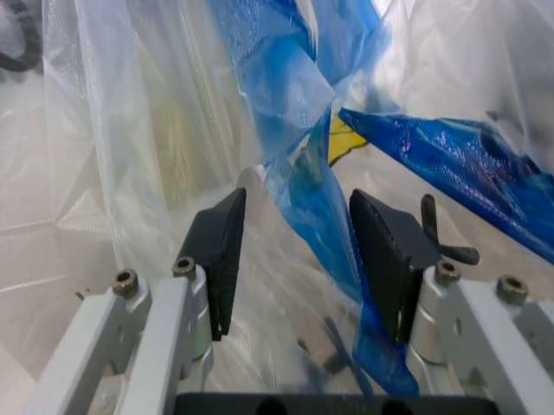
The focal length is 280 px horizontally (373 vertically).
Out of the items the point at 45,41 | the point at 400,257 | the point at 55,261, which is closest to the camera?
the point at 400,257

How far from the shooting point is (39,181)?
6.28 inches

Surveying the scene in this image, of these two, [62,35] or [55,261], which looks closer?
[62,35]

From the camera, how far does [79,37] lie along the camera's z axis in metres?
0.14

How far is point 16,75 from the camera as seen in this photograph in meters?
0.14

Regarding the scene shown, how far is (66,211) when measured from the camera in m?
0.17

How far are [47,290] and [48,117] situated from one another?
97mm

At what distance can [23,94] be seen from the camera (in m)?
0.14

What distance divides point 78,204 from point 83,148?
0.096 ft

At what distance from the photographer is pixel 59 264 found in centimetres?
18.7

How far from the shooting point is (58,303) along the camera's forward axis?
200 mm

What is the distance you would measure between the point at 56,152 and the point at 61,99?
0.93 inches

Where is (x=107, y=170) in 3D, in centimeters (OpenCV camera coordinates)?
(-10.8, -1.8, 17.9)

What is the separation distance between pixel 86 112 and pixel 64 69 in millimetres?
19

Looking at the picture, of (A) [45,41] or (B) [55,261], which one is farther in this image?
(B) [55,261]

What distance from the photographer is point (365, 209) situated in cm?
12.6

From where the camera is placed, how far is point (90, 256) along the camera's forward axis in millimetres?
196

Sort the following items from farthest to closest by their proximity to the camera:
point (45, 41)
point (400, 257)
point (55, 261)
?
point (55, 261)
point (45, 41)
point (400, 257)

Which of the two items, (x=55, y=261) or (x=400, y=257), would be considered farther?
(x=55, y=261)

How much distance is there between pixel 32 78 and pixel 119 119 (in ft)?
0.14

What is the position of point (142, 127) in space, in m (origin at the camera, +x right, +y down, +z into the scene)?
(-0.089, -0.040, 0.185)

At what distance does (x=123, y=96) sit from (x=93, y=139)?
2.6 centimetres

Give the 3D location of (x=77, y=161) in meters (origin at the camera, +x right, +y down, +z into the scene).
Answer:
(-0.119, -0.021, 0.167)
